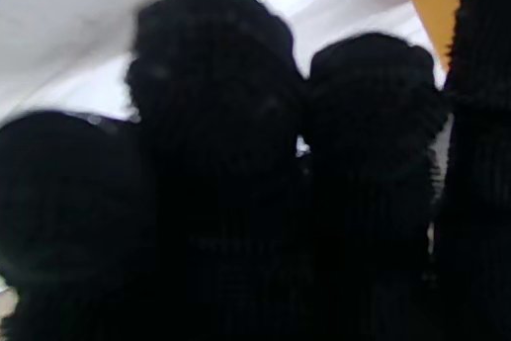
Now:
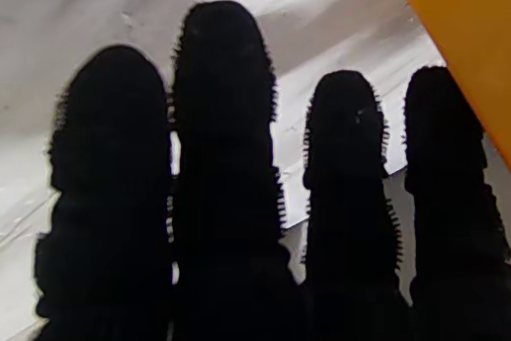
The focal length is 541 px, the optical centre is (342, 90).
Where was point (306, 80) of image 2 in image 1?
hidden
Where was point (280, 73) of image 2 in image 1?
hidden
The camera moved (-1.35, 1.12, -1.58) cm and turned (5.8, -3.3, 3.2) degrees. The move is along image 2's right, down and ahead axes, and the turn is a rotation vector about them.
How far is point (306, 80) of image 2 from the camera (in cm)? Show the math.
Match in image 1: hidden, so can't triangulate
Estimated depth ≈ 19.5 cm
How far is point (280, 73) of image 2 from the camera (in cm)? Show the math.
Match in image 1: hidden, so can't triangulate
Estimated depth ≈ 18.1 cm
